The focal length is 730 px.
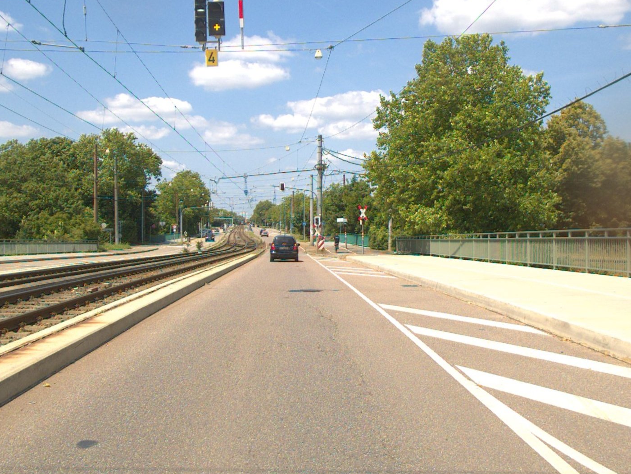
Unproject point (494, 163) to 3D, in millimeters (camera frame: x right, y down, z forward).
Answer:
(10642, -4157, 43210)

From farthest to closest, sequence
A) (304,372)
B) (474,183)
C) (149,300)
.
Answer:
(474,183) > (149,300) > (304,372)

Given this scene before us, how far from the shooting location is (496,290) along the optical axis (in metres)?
15.8

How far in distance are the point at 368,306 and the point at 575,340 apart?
17.4ft

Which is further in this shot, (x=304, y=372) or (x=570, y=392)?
(x=304, y=372)

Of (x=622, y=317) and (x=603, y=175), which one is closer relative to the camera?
(x=622, y=317)

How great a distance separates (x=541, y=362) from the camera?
850cm

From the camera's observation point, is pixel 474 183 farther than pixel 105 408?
Yes

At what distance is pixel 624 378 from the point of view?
7690 millimetres

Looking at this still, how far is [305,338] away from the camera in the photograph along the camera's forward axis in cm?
1045

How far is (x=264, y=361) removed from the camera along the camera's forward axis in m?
8.41

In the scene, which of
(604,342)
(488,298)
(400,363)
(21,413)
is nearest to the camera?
(21,413)

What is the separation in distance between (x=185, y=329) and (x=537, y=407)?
614cm

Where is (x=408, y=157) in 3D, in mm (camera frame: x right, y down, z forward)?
(6511, -5299, 50934)

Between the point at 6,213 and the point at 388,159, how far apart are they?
47.2 metres

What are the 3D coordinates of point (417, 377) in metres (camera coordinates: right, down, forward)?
(1.05, 1.39, 7.57)

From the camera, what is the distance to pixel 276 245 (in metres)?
44.0

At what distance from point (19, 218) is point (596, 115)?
5938cm

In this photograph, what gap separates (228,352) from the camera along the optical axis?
29.6ft

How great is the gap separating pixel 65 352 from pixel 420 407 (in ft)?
13.3

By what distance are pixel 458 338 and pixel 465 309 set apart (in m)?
4.14

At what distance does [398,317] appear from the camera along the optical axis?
12948 mm

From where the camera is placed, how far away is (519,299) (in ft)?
45.2
